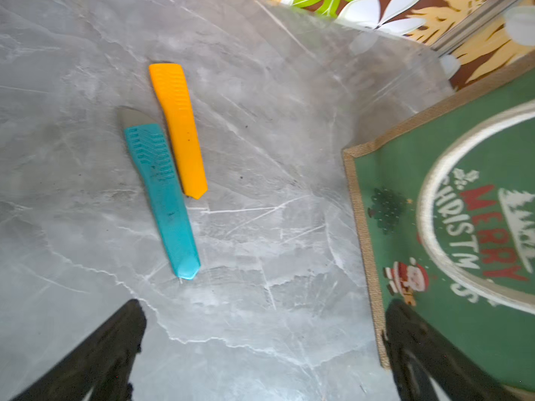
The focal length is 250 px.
**gripper to the ribbed teal plastic art knife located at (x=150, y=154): go left or go right?**
For the ribbed teal plastic art knife, it's left.

**How far is the ribbed teal plastic art knife from where the picture was taken? A rough figure will do.**
Roughly 24 cm from the viewpoint.

